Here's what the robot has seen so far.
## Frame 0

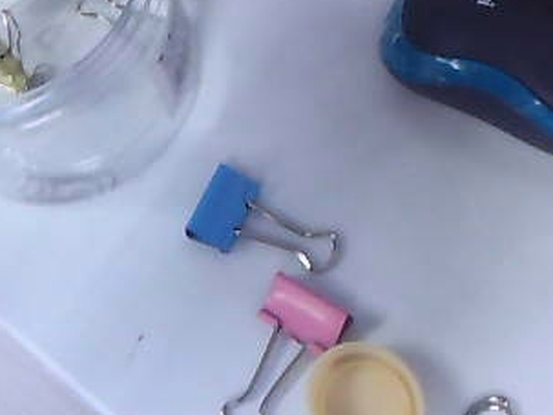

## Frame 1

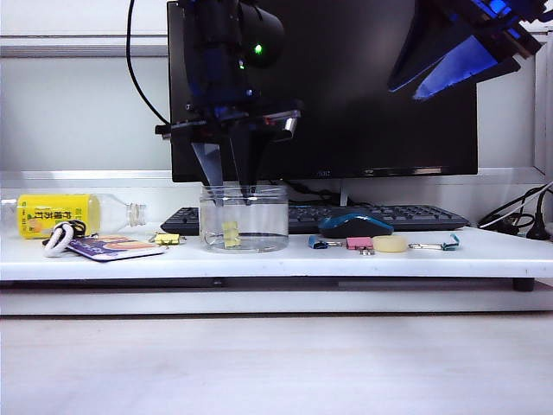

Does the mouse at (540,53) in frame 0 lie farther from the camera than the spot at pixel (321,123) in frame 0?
No.
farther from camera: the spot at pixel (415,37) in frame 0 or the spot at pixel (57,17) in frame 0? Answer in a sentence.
I think the spot at pixel (57,17) in frame 0.
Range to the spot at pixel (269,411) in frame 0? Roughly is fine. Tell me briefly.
Somewhere near 25 cm.
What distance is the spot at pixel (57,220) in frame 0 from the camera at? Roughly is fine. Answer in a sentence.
I'd say 29 cm.
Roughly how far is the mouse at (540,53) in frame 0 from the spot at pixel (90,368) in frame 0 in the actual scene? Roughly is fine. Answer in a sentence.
It's about 17 cm.
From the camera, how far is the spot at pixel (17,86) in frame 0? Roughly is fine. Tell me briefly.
30 cm or so.
